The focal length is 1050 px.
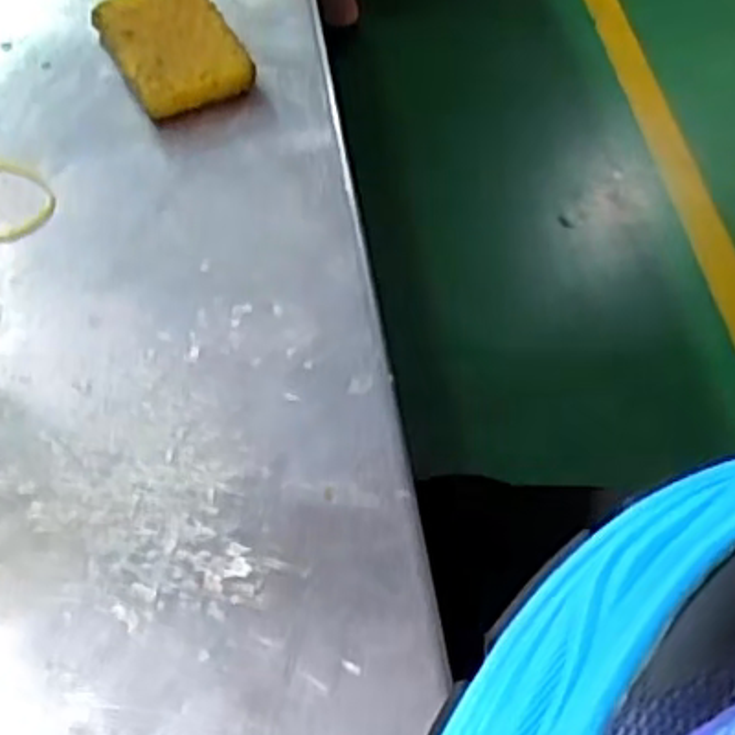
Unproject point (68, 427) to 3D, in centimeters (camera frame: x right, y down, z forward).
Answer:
(-8.6, 1.7, 30.5)

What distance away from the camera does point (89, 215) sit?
0.35m

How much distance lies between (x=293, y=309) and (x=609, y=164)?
1146 millimetres

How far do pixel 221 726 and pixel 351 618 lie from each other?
0.137 feet

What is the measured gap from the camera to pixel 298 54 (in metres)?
0.40

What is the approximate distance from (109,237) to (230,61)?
0.08 meters

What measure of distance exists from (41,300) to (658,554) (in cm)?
21.6

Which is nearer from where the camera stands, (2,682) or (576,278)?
(2,682)

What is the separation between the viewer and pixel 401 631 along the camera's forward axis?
0.27m

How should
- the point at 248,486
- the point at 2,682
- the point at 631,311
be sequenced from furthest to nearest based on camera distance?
the point at 631,311
the point at 248,486
the point at 2,682

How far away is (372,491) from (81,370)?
0.10 metres

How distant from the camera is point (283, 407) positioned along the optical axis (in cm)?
31.2

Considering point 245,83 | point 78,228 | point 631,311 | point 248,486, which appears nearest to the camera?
point 248,486

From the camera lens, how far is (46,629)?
0.27 meters

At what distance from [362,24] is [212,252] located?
1.16 m

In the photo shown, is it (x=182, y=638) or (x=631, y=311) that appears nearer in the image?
(x=182, y=638)

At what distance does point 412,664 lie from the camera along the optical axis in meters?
0.27

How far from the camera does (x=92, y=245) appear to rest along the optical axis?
344 mm

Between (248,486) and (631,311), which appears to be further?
(631,311)

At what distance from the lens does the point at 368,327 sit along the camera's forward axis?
0.33 metres

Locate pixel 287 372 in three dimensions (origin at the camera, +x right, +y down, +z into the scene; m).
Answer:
(-0.024, 0.001, 0.319)

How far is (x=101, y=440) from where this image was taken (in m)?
0.30

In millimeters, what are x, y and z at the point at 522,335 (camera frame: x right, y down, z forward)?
(182, -38, 1222)
